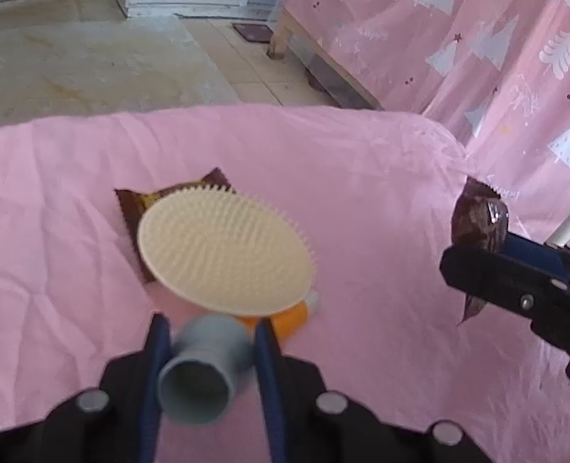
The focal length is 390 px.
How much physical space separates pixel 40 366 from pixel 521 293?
7.10 inches

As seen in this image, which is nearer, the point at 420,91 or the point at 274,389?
the point at 274,389

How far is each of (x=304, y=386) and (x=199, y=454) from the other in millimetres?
67

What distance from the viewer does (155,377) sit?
0.276 ft

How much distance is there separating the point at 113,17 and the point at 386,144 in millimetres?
2217

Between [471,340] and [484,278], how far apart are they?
8.2 centimetres

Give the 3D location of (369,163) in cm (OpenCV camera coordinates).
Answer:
(6.0, -4.7, 26.3)

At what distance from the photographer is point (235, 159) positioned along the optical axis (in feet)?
0.734

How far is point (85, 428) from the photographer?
2.39 inches

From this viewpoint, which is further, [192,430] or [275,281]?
[275,281]

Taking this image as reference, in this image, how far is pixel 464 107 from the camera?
3.911 feet

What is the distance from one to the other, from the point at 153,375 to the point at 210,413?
2.1 centimetres

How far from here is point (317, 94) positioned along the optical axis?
1.865 meters

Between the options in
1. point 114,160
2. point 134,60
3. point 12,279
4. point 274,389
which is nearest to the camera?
point 274,389

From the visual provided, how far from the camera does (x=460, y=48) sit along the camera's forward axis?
1.172 meters

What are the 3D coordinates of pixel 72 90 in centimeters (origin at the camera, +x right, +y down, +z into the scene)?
(-85.2, -60.0, 135.0)

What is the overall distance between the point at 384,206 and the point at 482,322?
0.095 meters

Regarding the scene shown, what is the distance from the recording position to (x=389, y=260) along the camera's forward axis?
214mm

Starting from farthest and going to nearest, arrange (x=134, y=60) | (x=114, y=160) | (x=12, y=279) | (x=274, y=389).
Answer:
1. (x=134, y=60)
2. (x=114, y=160)
3. (x=12, y=279)
4. (x=274, y=389)

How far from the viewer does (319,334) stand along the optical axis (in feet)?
0.562

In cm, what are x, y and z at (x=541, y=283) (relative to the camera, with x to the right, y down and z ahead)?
(9.6, 1.8, 11.9)

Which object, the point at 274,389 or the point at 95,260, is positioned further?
the point at 95,260

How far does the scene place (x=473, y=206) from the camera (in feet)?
0.471
